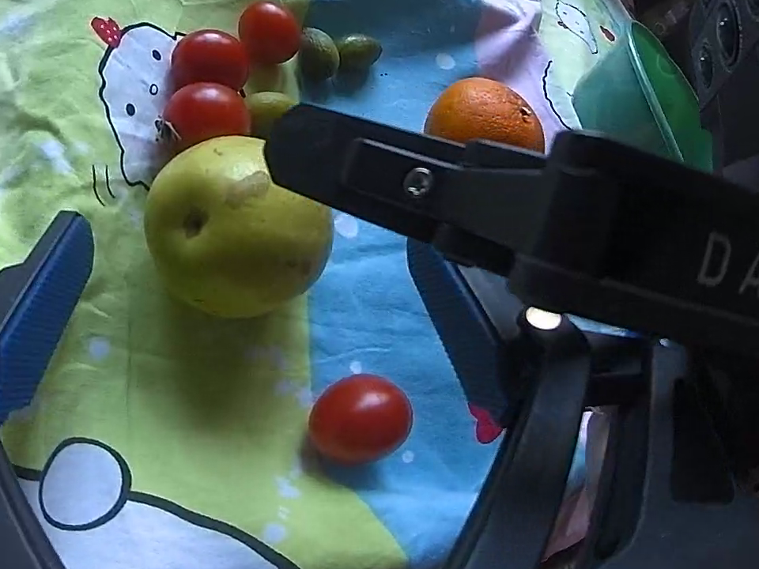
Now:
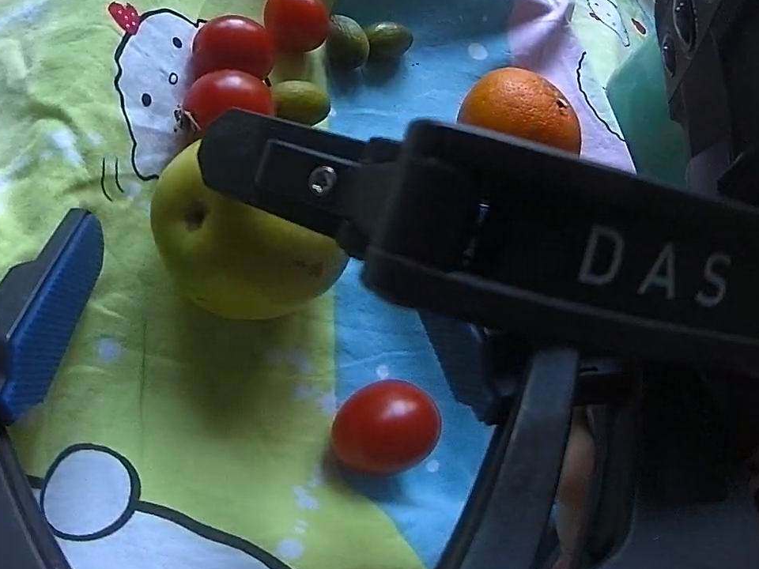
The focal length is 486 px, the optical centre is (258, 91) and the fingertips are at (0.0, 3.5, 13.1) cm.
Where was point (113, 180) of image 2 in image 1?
[104, 186]
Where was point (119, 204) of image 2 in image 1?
[111, 209]
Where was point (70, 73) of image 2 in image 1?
[56, 86]
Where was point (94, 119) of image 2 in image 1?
[81, 130]
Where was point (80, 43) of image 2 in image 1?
[65, 56]
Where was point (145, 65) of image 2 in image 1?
[127, 77]
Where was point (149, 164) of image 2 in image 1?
[136, 171]
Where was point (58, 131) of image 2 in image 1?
[47, 142]
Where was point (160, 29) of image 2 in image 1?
[141, 42]
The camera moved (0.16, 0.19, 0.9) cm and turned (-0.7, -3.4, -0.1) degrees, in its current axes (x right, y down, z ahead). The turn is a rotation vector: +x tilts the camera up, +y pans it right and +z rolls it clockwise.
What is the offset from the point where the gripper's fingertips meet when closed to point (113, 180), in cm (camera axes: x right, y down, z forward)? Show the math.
Same point in image 1: (104, 186)
Lens distortion: too large to triangulate
Depth by eye ≈ 12.9 cm
Right of the camera ≈ -4.0 cm
Down from the camera ≈ 2.5 cm
From the fingertips = (right, down, depth) - fingertips = (-4.0, 2.5, 12.9) - (0.0, 3.5, 13.1) = (-4.0, -1.0, -0.2) cm
Between the fingers? maybe
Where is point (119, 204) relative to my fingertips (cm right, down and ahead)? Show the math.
Same point in image 1: (111, 209)
Lens distortion: too large to triangulate
Depth by eye ≈ 13.0 cm
Right of the camera ≈ -3.9 cm
Down from the camera ≈ 3.2 cm
From the fingertips = (right, down, depth) - fingertips = (-3.9, 3.2, 13.0) - (0.0, 3.5, 13.1) = (-3.9, -0.3, -0.1) cm
Between the fingers? maybe
